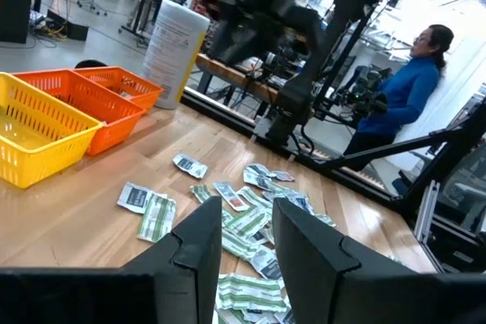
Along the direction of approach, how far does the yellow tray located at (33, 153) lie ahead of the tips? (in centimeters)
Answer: 16.0cm
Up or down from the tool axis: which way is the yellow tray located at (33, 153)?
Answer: Down
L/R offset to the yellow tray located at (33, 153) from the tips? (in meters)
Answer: Left: 0.187m
